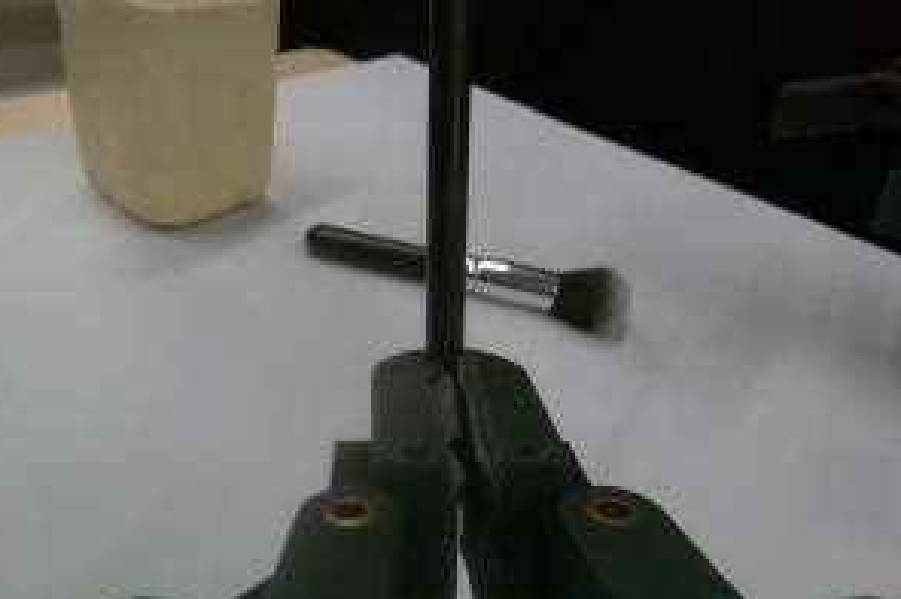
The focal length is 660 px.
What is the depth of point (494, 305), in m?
0.334
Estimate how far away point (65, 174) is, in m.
0.364
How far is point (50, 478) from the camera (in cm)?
21.7
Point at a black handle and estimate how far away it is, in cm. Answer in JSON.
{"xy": [339, 244], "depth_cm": 33.4}
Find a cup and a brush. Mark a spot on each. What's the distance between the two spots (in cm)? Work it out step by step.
Cup: at (168, 59), depth ≈ 27.9 cm
Brush: at (588, 293), depth ≈ 31.8 cm
Offset across the image ≈ 21.3 cm
Depth offset = 31.8 − 27.9 = 3.9 cm
Total distance = √(offset across the image² + depth offset²) = √(21.3² + 3.9²) = 21.7 cm
